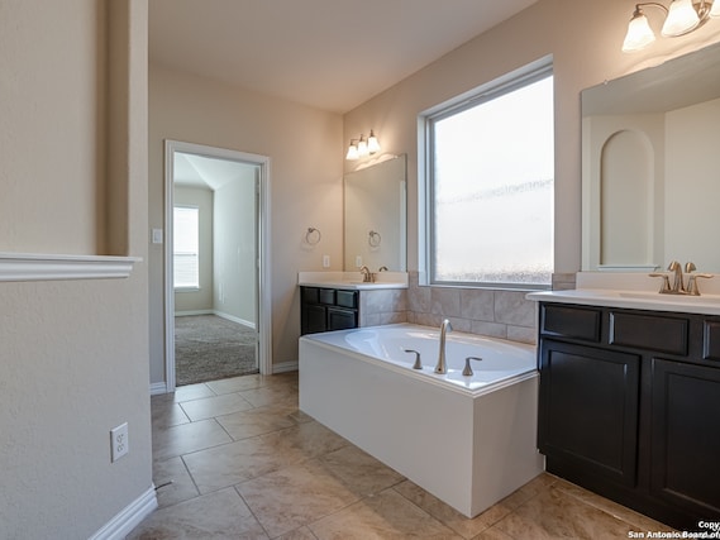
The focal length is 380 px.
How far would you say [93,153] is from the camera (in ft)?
4.54

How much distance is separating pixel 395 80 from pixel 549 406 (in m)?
2.80

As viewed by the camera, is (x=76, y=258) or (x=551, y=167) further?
(x=551, y=167)

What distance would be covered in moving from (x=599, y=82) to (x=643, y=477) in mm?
1910

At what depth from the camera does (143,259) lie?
1.51m

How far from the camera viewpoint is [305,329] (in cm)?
364

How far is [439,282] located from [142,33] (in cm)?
244

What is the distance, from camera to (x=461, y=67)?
2.75 metres

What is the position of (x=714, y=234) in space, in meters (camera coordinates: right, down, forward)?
(1.58, -0.16, 1.68)

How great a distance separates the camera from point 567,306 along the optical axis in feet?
5.63

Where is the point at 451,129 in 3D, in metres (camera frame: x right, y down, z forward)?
(0.73, -1.13, 3.02)

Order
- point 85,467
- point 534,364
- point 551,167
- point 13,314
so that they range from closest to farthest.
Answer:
1. point 13,314
2. point 85,467
3. point 534,364
4. point 551,167

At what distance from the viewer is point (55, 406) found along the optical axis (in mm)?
1157

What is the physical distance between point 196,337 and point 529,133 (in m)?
4.70

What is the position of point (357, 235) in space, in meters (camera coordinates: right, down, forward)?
(-0.03, -0.35, 3.81)

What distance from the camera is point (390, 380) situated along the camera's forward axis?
1905mm

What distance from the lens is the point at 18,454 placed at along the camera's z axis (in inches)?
41.3

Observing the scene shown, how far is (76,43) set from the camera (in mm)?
1315

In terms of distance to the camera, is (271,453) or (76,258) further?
(271,453)

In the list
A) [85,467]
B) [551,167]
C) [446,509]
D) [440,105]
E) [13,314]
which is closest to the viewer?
[13,314]

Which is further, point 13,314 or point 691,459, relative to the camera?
point 691,459

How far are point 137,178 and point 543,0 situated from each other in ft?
8.00

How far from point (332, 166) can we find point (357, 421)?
8.70 ft
